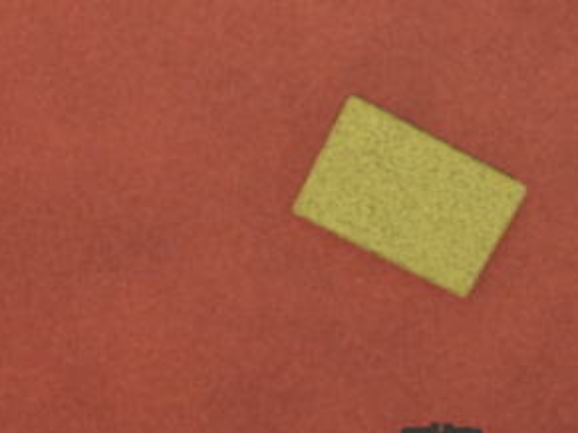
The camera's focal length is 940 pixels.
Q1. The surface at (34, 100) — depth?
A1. 43.1 cm.

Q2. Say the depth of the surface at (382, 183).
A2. It's about 40.1 cm away.

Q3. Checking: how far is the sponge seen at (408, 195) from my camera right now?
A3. It's 40.1 cm away.

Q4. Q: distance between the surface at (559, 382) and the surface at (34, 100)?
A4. Around 27.5 cm, point to point.

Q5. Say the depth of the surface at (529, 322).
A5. 43.5 cm.

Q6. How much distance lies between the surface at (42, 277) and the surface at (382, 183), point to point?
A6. roughly 16.7 cm

